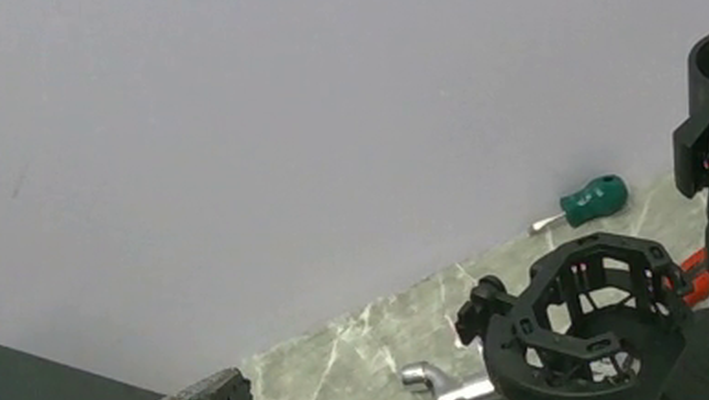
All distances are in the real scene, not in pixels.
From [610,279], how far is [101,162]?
1.198 ft

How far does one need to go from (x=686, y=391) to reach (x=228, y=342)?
0.381m

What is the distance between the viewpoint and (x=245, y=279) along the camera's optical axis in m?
0.670

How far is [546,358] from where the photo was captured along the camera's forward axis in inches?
13.69

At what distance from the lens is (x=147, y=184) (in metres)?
0.613

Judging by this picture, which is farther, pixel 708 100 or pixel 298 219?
pixel 298 219

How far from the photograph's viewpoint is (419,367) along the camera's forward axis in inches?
23.96

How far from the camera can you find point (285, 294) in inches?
27.05

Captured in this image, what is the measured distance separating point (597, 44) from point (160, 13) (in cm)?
33.0

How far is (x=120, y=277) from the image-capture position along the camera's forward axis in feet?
2.113

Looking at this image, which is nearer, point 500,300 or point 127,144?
point 500,300

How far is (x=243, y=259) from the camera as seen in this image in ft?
2.168

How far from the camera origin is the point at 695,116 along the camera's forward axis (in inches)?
15.57

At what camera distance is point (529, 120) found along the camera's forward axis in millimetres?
664

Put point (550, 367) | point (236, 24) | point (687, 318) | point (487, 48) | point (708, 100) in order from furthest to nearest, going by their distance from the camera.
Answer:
point (487, 48)
point (236, 24)
point (708, 100)
point (687, 318)
point (550, 367)

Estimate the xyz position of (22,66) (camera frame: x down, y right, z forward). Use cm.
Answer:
(-8.0, -20.1, 55.7)

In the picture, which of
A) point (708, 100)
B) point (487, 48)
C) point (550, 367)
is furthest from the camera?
point (487, 48)

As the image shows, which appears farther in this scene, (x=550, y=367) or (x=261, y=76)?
(x=261, y=76)

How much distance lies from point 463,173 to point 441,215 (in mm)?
43

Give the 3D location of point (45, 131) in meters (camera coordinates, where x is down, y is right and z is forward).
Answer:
(-0.042, -0.198, 0.579)

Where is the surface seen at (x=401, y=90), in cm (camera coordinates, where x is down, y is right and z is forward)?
(-8.2, 3.8, 62.3)

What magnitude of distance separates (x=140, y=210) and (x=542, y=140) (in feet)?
1.062

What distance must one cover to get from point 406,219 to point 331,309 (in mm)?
105
